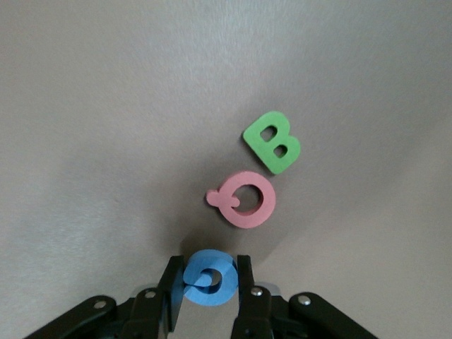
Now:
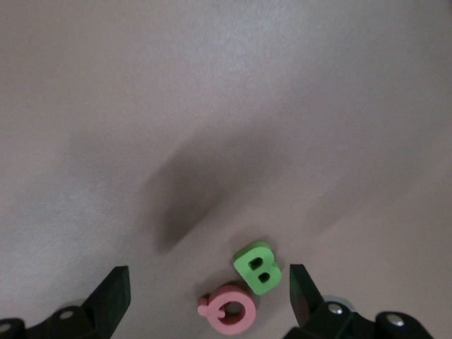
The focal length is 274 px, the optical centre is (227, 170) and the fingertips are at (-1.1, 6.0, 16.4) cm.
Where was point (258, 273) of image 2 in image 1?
[273, 146]
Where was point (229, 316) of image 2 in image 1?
[244, 208]
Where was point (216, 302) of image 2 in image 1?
[228, 187]
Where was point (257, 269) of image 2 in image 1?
[271, 140]
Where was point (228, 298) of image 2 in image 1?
[241, 180]
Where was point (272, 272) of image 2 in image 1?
[289, 144]
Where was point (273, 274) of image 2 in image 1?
[291, 146]
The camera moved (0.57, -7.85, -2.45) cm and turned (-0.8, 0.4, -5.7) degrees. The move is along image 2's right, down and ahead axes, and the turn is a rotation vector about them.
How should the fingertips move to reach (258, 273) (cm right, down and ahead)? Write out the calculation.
Match in image 1: (273, 146)
Lens distortion: small
With the camera's turn undone = (273, 146) rotated by (0.8, -0.4, 5.7) degrees = (273, 147)
Disparity in y = 147 − 273 = -126 px
Pixels from centre = 147 − 170 = -23 px
Depth = (focal length × move down − pixels from centre × move ahead) ÷ disparity = (274 × (-7.85) − (-23) × (-2.45)) ÷ (-126) = (-2150.9 − 56.35) ÷ (-126) = -2207.25 ÷ (-126) = 17.5 cm
Right of the camera = (x − centre x) × depth ÷ focal length = (258 − 227) × 17.5 ÷ 274 = 2.0 cm
Down from the camera = (y − centre y) × depth ÷ focal length = (273 − 170) × 17.5 ÷ 274 = 6.6 cm
From the fingertips = (right, down, depth) − fingertips = (2.0, 6.6, 17.5) − (-1.1, 6.0, 16.4) = (3.1, 0.6, 1.1) cm
Between the fingers? maybe
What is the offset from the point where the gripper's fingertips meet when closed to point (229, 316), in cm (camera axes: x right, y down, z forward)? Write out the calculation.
Match in image 1: (244, 208)
Lens distortion: small
With the camera's turn undone = (244, 208) rotated by (0.8, -0.4, 5.7) degrees = (238, 206)
Disparity in y = 206 − 316 = -110 px
Pixels from centre = 206 − 170 = 36 px
Depth = (focal length × move down − pixels from centre × move ahead) ÷ disparity = (274 × (-7.85) − 36 × (-2.45)) ÷ (-110) = (-2150.9 − (-88.2)) ÷ (-110) = -2062.7 ÷ (-110) = 18.8 cm
Right of the camera = (x − centre x) × depth ÷ focal length = (229 − 227) × 18.8 ÷ 274 = 0.1 cm
Down from the camera = (y − centre y) × depth ÷ focal length = (316 − 170) × 18.8 ÷ 274 = 10.0 cm
From the fingertips = (right, down, depth) − fingertips = (0.1, 10.0, 18.8) − (-1.1, 6.0, 16.4) = (1.2, 4.0, 2.4) cm
Between the fingers? no
